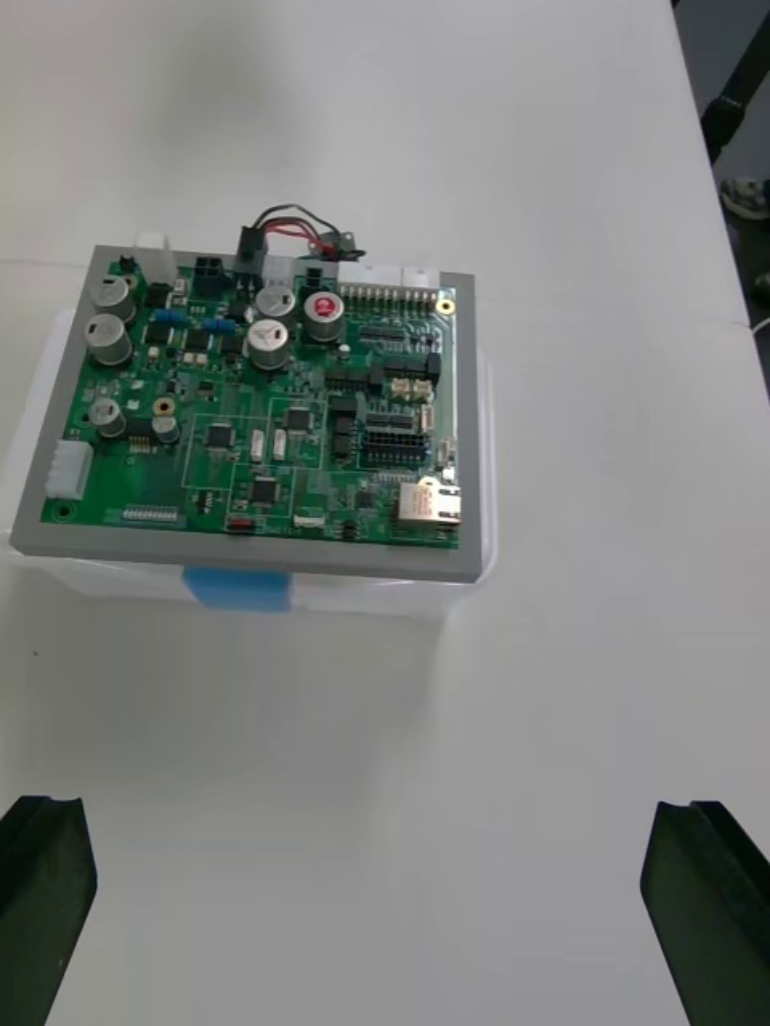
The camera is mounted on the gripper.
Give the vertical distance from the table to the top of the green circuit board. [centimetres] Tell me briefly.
It reaches 15.4 cm.

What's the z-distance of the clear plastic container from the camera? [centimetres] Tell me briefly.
Looks like 29.4 cm.

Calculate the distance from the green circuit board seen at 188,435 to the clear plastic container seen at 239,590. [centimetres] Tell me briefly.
About 7.5 cm apart.

